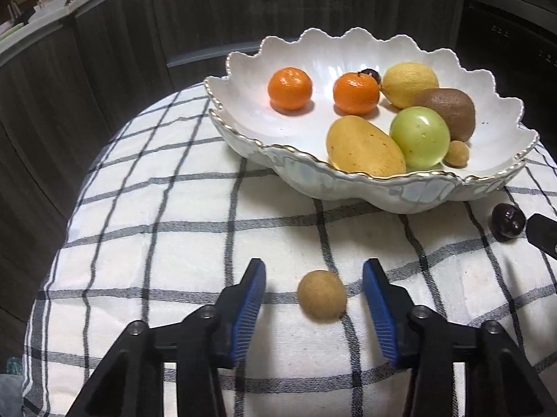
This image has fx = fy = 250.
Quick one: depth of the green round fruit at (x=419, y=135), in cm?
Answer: 16.0 centimetres
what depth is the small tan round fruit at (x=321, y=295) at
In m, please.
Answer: 0.117 metres
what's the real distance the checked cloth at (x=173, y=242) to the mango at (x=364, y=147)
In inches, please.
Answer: 5.6 inches
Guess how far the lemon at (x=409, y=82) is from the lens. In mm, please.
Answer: 214 millimetres
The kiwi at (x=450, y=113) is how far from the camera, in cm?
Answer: 17.9 centimetres
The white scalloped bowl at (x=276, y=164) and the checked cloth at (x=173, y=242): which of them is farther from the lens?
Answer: the checked cloth
